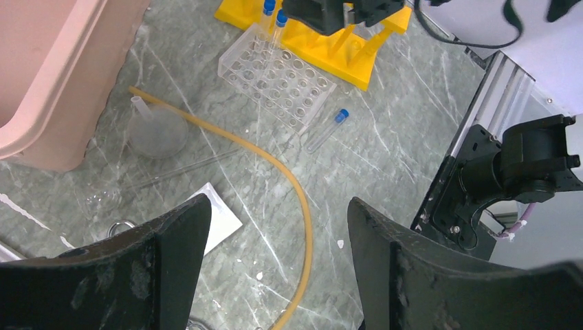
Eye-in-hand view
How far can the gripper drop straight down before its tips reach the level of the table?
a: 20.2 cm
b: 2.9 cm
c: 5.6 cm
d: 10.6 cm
a
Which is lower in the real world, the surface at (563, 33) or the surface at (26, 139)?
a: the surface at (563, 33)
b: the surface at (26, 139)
a
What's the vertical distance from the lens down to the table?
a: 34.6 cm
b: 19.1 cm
a
